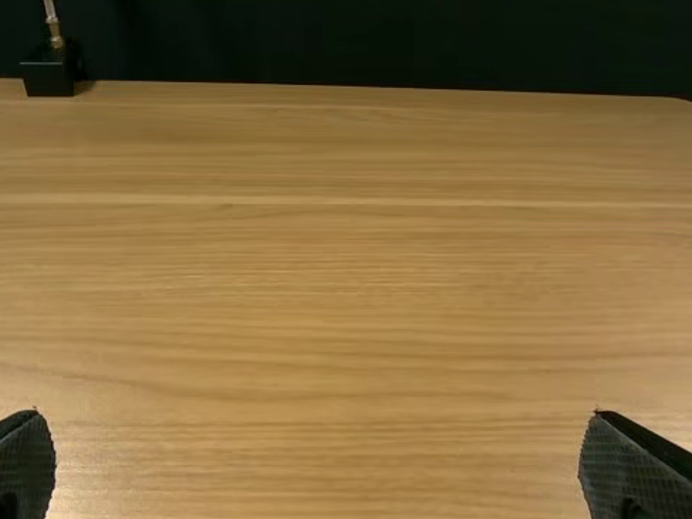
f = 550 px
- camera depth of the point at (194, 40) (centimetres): 65.6
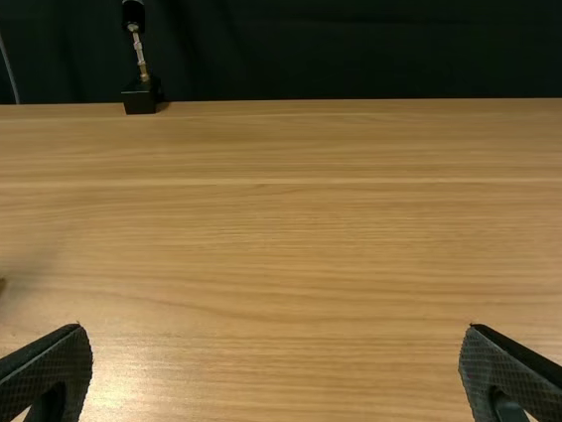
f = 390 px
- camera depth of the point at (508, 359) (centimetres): 7.6
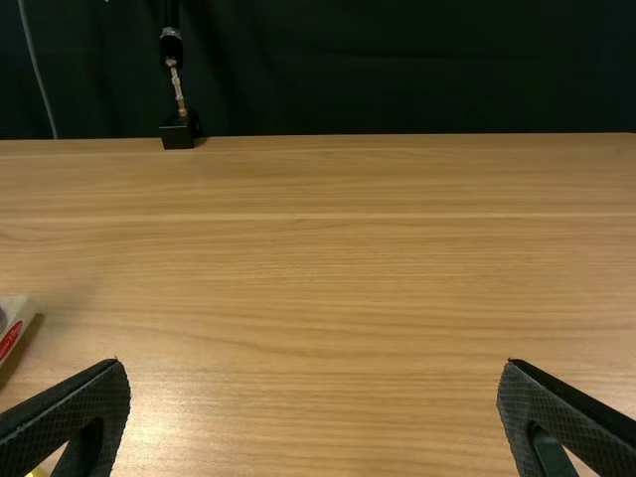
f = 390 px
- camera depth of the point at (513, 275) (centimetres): 33.2
